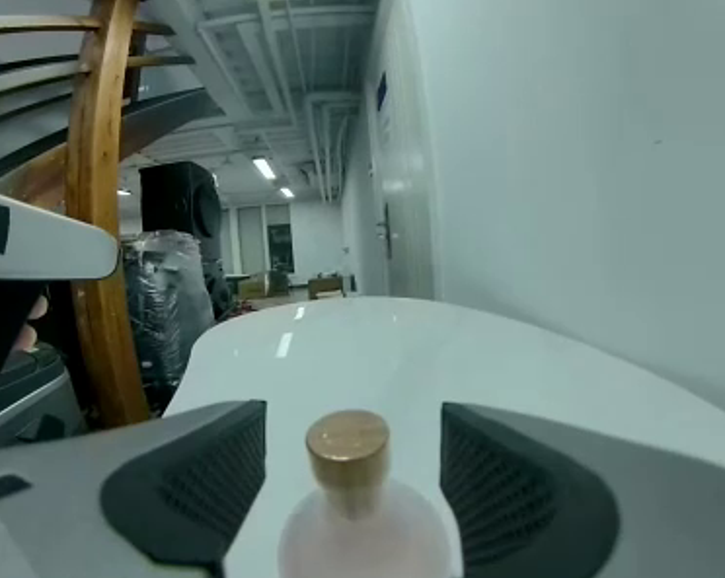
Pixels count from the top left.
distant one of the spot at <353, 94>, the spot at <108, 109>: The spot at <353, 94>.
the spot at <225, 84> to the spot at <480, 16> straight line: 218 centimetres.
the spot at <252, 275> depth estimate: 381 centimetres.
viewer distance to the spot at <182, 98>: 154 centimetres.
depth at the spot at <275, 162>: 323 centimetres.
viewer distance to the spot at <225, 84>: 185 centimetres.
